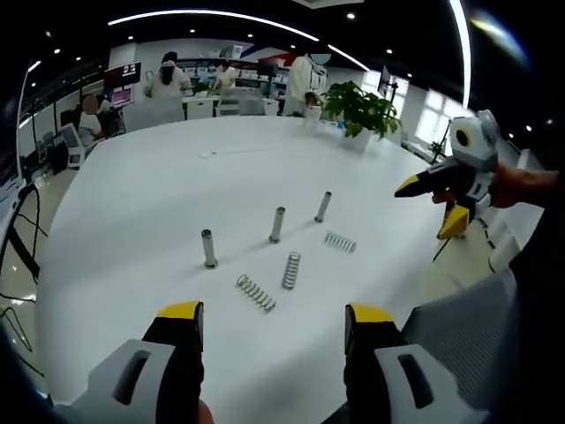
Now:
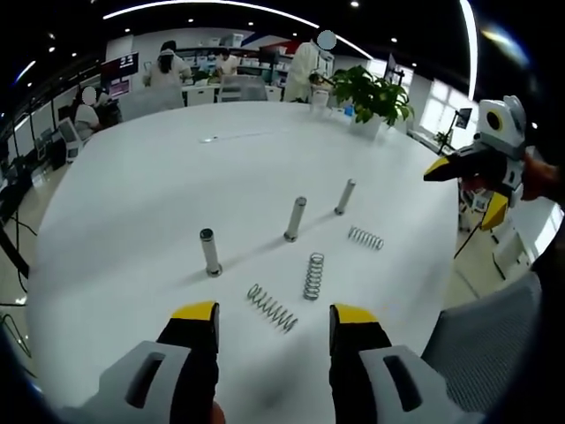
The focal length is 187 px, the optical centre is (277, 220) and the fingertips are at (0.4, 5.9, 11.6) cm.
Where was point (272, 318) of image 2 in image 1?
[256, 301]
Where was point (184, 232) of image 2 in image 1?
[184, 235]
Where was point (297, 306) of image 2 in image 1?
[277, 293]
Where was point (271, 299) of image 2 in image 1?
[255, 286]
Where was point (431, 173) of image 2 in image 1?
[401, 190]
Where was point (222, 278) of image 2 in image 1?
[217, 271]
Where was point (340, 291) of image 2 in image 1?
[315, 286]
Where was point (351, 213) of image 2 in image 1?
[329, 221]
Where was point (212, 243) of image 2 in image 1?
[210, 240]
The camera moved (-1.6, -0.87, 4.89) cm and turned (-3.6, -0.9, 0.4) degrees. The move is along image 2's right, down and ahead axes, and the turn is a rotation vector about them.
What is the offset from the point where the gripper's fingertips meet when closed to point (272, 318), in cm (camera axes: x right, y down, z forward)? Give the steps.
Match in image 1: (256, 301)
Lens distortion: small
Without the rotation = (256, 301) rotated by (3.6, 0.9, -0.4) degrees = (260, 287)
Disparity in y = 287 - 318 = -31 px
Pixels from centre = 287 - 220 = 67 px
Depth = (focal length * move down - pixels from centre * move ahead) / disparity = (187 * (-0.87) - 67 * 4.89) / (-31) = (-162.69 - 327.63) / (-31) = -490.32 / (-31) = 15.8 cm
Right of the camera ≈ -0.4 cm
Down from the camera ≈ 9.2 cm
From the fingertips = (right, down, depth) - fingertips = (-0.4, 9.2, 15.8) - (0.4, 5.9, 11.6) = (-0.8, 3.3, 4.2) cm
Would the fingertips close on that exact spot? no
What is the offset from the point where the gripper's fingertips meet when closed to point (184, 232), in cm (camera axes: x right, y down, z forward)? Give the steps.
Match in image 1: (184, 235)
Lens distortion: small
Without the rotation = (184, 235) rotated by (3.6, 0.9, -0.4) degrees = (188, 224)
Disparity in y = 224 - 232 = -8 px, too small to triangulate
Depth by eye ≈ 20.9 cm
Right of the camera ≈ -11.4 cm
Down from the camera ≈ 1.5 cm
From the fingertips = (right, down, depth) - fingertips = (-11.4, 1.5, 20.9) - (0.4, 5.9, 11.6) = (-11.8, -4.4, 9.3) cm
Would the fingertips close on that exact spot? no
